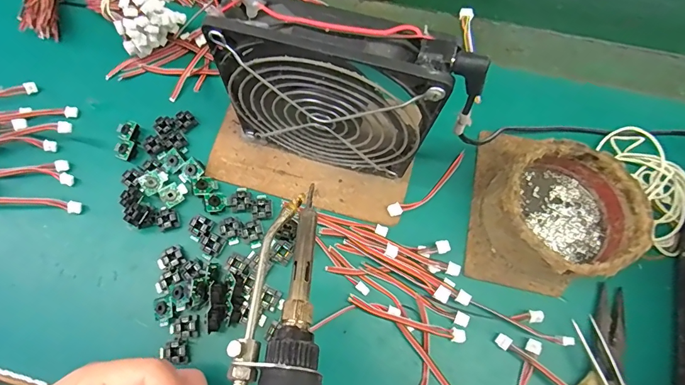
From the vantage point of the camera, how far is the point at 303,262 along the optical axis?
16.2 cm

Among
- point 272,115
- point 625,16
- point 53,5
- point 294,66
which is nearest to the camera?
point 294,66

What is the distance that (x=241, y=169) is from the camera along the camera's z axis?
0.930 feet

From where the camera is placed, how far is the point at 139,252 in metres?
0.26

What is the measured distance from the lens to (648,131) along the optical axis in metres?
0.31

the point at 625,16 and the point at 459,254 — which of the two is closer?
the point at 459,254

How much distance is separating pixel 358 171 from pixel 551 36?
0.20 meters

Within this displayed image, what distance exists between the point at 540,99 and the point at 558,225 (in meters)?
0.10

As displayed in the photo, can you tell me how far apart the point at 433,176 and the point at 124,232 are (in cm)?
22.3

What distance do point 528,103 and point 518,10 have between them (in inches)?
3.69

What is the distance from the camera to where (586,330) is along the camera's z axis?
0.26m

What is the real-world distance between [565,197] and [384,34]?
0.19 meters

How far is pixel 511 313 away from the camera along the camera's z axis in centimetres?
26.1

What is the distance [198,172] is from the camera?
0.27 m

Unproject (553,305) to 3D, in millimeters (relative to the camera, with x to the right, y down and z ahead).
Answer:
(134, 73, 265)

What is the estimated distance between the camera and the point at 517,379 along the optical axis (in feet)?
0.83

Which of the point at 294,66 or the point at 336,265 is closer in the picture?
the point at 294,66

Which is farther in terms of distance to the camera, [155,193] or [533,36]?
[533,36]

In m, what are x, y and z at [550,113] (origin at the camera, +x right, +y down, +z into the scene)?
(0.156, -0.060, 0.317)

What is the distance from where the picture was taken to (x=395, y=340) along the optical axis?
25.4 cm

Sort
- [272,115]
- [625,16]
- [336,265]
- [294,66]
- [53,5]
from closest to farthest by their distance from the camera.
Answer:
[294,66], [272,115], [336,265], [53,5], [625,16]

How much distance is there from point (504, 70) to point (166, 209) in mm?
278

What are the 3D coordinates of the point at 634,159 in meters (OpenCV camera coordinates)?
(0.208, -0.024, 0.305)
